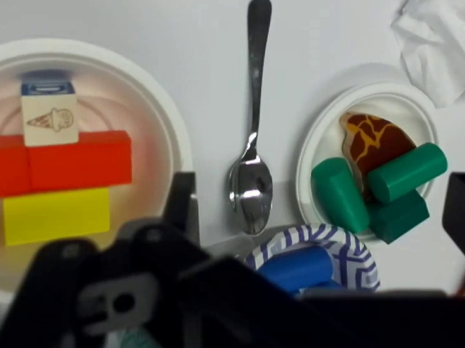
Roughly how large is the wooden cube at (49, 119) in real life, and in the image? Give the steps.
Real span ≈ 3.7 cm
Edge pixels: (48, 81), (51, 144)
Span in pixels = √((51 − 48)² + (144 − 81)²) = 63 px
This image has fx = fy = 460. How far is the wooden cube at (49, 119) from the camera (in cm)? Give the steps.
Distance from the camera = focal length × real span ÷ span in pixels = 460 × 3.7 ÷ 63 = 27.0 cm
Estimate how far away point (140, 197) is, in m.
0.300
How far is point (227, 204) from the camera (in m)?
0.366
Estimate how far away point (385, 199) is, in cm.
37.0
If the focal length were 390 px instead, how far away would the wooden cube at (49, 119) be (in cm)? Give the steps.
Distance from the camera = focal length × real span ÷ span in pixels = 390 × 3.7 ÷ 63 = 22.9 cm
